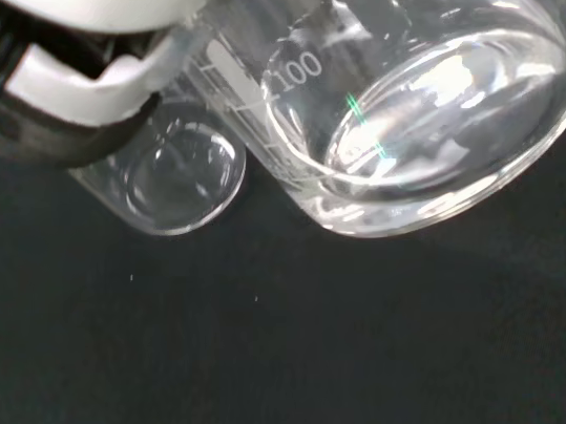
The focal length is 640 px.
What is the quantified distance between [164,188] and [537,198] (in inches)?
6.30

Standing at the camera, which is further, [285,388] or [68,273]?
[68,273]

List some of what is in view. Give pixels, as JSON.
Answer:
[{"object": "clear glass beaker", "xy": [413, 104]}]

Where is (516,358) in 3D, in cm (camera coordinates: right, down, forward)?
(7.8, 4.9, 21.7)

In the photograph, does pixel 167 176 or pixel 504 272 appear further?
pixel 167 176

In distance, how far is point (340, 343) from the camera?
0.237m

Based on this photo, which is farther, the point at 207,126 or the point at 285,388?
the point at 207,126

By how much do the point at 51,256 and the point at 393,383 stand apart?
16.6cm

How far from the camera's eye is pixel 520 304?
225 millimetres

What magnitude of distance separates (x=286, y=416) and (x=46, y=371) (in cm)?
10.6

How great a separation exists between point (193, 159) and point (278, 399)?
121mm

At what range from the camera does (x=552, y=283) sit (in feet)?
0.738

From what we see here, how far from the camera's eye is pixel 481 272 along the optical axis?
234mm

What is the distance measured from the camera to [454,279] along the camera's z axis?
23.6 centimetres

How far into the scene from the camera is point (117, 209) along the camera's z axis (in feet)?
0.981

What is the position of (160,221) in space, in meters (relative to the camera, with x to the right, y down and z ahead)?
(-0.055, 0.004, 0.288)

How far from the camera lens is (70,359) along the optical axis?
0.267 meters

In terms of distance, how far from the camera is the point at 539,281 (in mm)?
227
